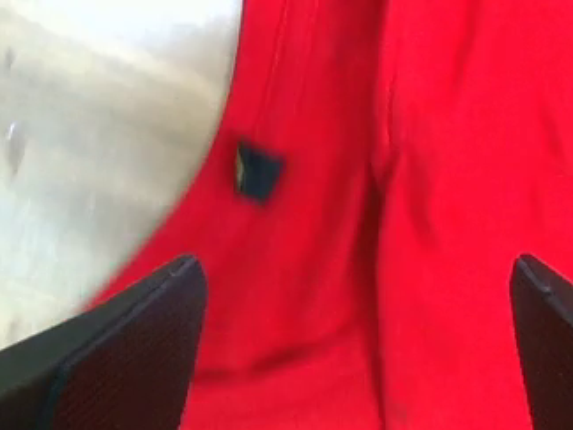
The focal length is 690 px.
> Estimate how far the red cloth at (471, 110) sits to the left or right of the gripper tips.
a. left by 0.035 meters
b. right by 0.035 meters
b
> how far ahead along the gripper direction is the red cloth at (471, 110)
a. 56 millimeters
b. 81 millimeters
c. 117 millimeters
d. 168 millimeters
b
